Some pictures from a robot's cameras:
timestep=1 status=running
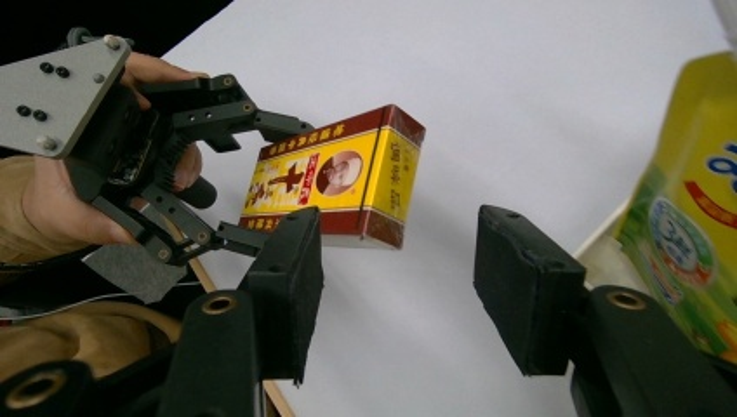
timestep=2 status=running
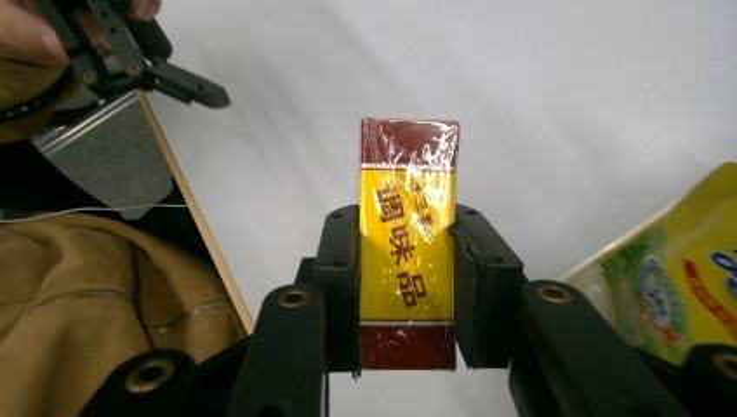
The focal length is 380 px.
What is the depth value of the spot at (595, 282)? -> Roughly 26.4 centimetres from the viewpoint.
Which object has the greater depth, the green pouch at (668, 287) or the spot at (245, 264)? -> That's the spot at (245, 264).
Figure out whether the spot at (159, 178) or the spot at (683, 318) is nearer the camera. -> Going with the spot at (683, 318).
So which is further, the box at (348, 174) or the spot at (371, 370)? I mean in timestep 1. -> I'd go with the spot at (371, 370).
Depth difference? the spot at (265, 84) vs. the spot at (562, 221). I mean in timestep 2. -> Around 8.7 centimetres deeper.
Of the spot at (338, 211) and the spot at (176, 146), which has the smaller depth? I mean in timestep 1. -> The nearer one is the spot at (338, 211).
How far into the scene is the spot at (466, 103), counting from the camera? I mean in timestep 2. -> Somewhere near 32.9 centimetres.
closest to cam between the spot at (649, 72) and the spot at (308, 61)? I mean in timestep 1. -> The spot at (649, 72), by the look of it.
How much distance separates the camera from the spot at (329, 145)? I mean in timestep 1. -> That's 18.6 centimetres.
